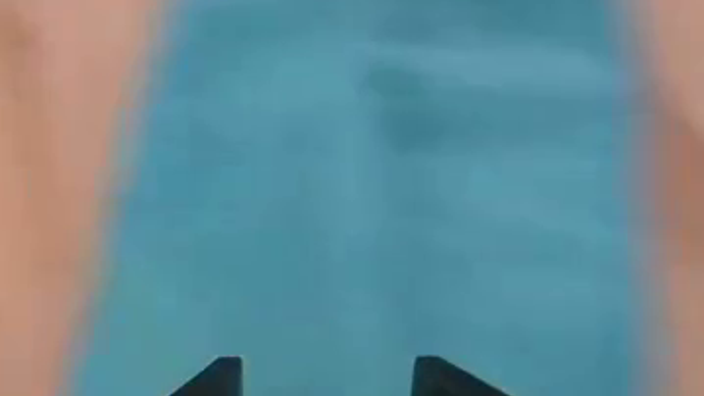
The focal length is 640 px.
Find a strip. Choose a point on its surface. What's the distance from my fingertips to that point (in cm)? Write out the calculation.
Where the fingertips would meet: at (341, 380), depth ≈ 10.9 cm
Strip: at (381, 171), depth ≈ 19.3 cm
Ahead = object depth − fingertip depth = 19.3 − 10.9 = 8.4 cm
Right of the fingertips ≈ 2.0 cm
Down from the fingertips ≈ -4.9 cm
Straight-line distance = √(ahead² + right² + down²) = √(8.4² + 2.0² + (-4.9)²) = 9.9 cm
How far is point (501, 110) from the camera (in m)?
0.193
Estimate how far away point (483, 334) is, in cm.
16.8
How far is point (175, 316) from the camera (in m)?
0.188
